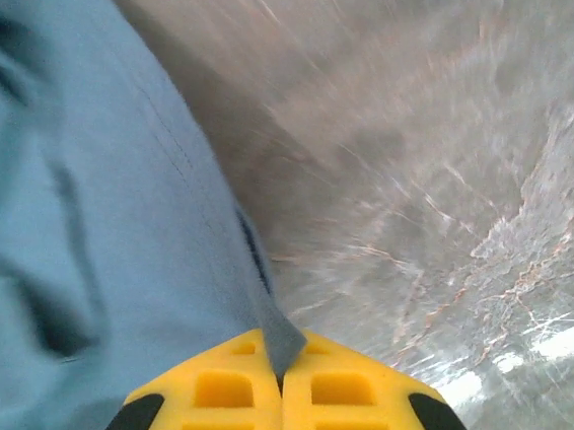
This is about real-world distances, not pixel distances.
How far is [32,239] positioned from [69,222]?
0.025m

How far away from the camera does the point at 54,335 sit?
216 mm

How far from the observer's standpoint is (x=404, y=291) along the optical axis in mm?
175

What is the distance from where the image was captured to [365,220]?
0.174 metres

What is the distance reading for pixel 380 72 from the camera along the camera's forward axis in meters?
0.164

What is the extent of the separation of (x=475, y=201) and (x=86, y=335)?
0.203 m

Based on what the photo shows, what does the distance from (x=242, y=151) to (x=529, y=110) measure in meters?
0.120

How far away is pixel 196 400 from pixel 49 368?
0.197 m

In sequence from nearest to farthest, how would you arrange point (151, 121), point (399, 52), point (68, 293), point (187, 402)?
point (187, 402), point (399, 52), point (151, 121), point (68, 293)

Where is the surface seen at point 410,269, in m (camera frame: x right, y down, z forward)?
(0.053, 0.023, 0.173)

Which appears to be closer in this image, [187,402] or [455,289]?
[187,402]

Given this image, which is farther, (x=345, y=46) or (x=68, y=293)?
(x=68, y=293)

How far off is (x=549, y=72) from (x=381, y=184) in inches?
3.03

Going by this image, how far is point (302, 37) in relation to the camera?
168 mm

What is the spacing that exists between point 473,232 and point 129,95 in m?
0.165

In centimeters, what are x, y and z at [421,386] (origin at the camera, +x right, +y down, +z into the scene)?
(2.2, 2.9, 6.7)

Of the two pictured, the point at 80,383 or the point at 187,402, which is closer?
the point at 187,402

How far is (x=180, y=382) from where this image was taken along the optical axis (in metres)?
0.068

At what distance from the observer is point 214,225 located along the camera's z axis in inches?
7.15

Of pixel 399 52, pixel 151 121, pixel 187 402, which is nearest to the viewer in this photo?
pixel 187 402

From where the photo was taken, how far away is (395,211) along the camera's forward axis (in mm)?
171

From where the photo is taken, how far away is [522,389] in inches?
6.71

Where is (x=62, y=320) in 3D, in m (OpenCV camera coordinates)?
(-0.121, 0.057, 0.213)
